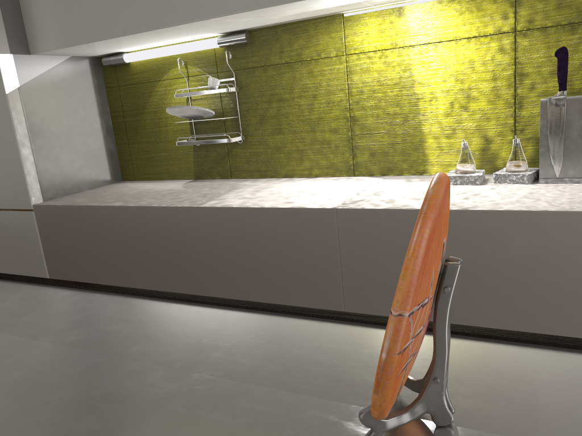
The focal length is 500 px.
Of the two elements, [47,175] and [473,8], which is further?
[47,175]

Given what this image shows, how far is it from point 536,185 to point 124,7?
4.49 feet

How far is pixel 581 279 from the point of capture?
111 cm

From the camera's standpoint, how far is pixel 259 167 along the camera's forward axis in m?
1.95

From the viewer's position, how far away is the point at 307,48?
1740 millimetres

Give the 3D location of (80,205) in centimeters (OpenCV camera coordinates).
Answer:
(-75, -4, 178)

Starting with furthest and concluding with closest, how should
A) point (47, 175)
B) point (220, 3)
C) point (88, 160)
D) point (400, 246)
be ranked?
point (88, 160) → point (47, 175) → point (220, 3) → point (400, 246)

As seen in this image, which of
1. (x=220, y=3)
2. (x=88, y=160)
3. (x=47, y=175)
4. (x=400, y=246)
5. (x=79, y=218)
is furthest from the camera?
(x=88, y=160)

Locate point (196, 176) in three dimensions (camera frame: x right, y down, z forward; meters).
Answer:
(-0.39, -0.17, 2.10)

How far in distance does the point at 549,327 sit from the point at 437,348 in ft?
3.13

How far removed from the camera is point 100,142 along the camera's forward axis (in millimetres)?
2186

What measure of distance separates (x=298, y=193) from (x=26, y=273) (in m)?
1.21

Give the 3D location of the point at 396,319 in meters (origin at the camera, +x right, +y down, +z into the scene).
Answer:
(0.06, 0.06, 0.29)

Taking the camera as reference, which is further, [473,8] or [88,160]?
[88,160]

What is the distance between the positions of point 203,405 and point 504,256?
3.05ft

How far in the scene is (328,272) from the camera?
1394 millimetres

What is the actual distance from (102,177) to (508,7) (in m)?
1.69

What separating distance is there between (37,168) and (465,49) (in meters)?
1.58

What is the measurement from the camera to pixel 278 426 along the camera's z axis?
0.40 metres

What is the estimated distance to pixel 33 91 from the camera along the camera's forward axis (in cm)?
190

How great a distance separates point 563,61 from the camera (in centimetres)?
128

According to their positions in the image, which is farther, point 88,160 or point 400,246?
point 88,160

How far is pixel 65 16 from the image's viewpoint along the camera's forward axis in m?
1.76
